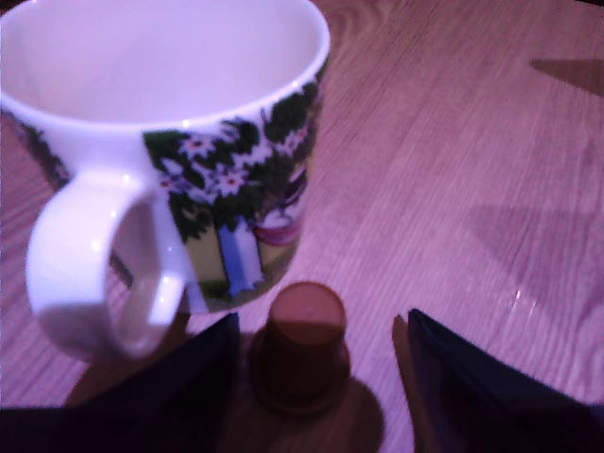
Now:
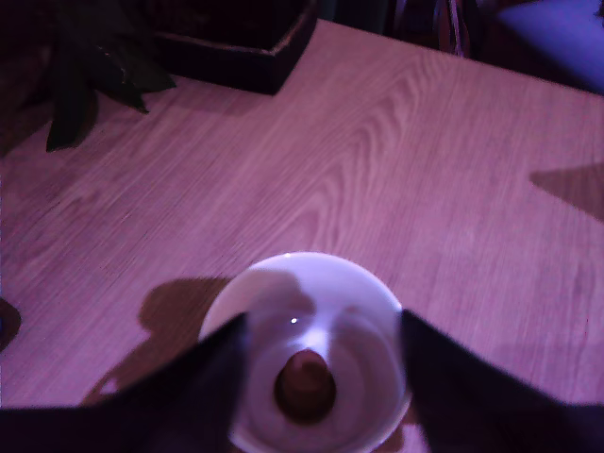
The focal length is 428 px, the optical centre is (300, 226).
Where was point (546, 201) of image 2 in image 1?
[550, 83]
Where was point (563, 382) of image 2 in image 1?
[566, 249]
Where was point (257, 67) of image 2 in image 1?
out of view
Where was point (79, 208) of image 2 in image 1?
out of view
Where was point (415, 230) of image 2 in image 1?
[385, 98]
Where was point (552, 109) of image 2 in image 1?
[559, 14]
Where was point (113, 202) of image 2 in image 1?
hidden
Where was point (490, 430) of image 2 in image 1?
on the gripper
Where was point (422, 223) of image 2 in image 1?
[394, 92]
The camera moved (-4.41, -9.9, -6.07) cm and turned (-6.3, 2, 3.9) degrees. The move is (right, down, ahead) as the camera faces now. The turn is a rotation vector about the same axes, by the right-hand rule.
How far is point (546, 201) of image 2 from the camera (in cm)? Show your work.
Match in image 1: (550, 83)
Lens distortion: small
Corrected for the turn = (550, 83) rotated by (6.3, -2, -3.9) degrees = (529, 15)
Shift in y = 15 − 201 = -186 px
Pixels from centre = 15 − 226 = -211 px
Depth = (focal length × move down − pixels from centre × move ahead) / shift = (428 × (-9.9) − (-211) × (-6.07)) / (-186) = (-4237.2 − 1280.77) / (-186) = -5517.97 / (-186) = 29.7 cm
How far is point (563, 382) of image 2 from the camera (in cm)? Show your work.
Match in image 1: (566, 249)
Lens distortion: small
Corrected for the turn = (566, 249) rotated by (6.3, -2, -3.9) degrees = (546, 185)
Shift in y = 185 − 382 = -197 px
Pixels from centre = 185 − 226 = -41 px
Depth = (focal length × move down − pixels from centre × move ahead) / shift = (428 × (-9.9) − (-41) × (-6.07)) / (-197) = (-4237.2 − 248.87) / (-197) = -4486.07 / (-197) = 22.8 cm
